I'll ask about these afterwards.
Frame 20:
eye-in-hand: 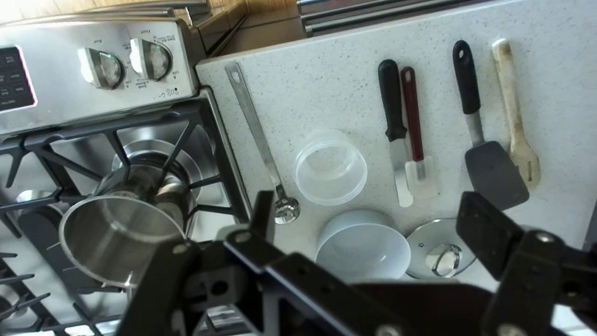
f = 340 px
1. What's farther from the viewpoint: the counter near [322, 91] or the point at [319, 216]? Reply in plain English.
The point at [319, 216] sits farther back.
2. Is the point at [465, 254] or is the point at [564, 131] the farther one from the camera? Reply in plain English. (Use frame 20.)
The point at [465, 254], I'd say.
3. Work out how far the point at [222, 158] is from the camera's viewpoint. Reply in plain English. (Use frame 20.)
Approximately 53.8 cm.
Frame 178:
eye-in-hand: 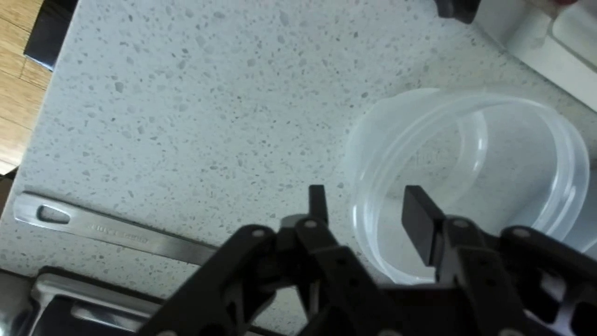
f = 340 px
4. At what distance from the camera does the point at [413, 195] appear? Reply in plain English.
It's about 15.7 cm away.
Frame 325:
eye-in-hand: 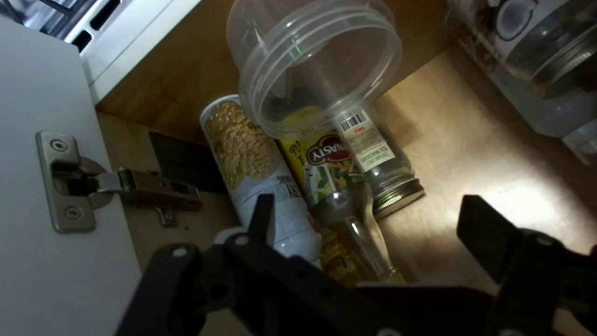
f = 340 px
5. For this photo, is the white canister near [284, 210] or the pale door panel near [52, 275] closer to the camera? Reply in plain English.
The nearer one is the pale door panel.
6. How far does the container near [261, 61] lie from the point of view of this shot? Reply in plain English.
Its depth is about 20.4 cm.
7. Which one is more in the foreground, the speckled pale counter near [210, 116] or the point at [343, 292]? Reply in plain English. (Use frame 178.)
I'd say the point at [343, 292].
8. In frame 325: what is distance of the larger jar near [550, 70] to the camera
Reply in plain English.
Close to 25.2 cm.
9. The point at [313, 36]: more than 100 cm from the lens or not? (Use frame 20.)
No.
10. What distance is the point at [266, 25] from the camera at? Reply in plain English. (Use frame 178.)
Close to 18.3 cm.
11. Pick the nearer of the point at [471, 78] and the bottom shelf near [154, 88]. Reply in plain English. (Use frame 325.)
The bottom shelf near [154, 88] is nearer.
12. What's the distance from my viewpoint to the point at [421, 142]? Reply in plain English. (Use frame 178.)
21.6 cm.
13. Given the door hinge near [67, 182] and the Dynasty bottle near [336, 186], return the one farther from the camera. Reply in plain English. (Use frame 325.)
The more distant is the Dynasty bottle.
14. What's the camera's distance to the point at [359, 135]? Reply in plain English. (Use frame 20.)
Around 56.9 cm.
